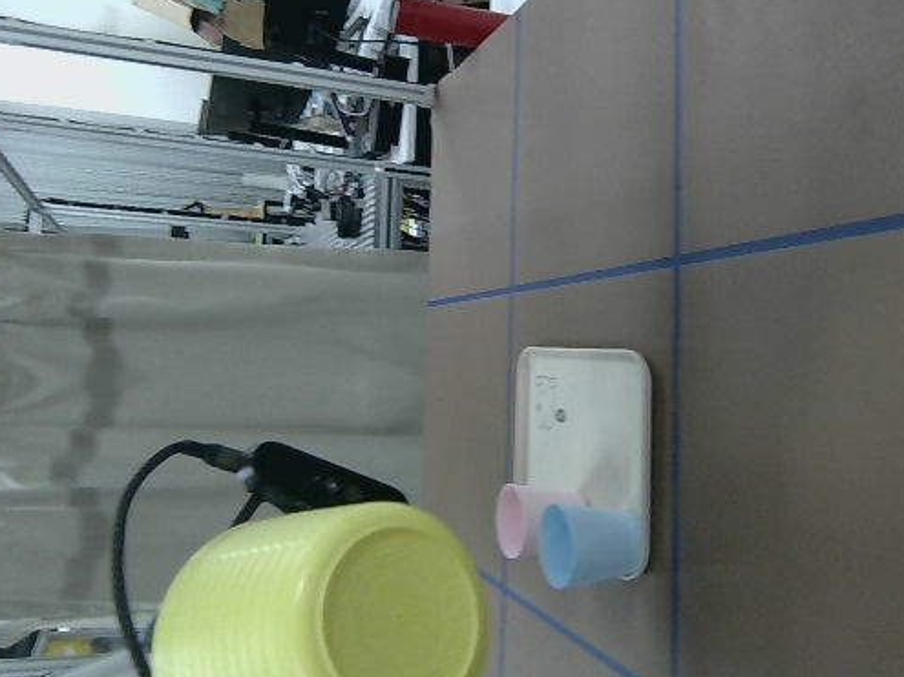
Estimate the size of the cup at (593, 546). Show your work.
True size ≈ 9.7 cm
Endpoints: (541, 546), (643, 546)
Apparent size = 643 − 541 = 102 px
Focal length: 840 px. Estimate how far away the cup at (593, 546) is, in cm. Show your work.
Depth = focal length × true size ÷ apparent size = 840 × 9.7 ÷ 102 = 79.9 cm
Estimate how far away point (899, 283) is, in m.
0.541
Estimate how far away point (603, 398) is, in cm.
89.3
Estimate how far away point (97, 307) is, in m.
1.892
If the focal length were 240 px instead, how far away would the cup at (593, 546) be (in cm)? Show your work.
Depth = focal length × true size ÷ apparent size = 240 × 9.7 ÷ 102 = 22.8 cm
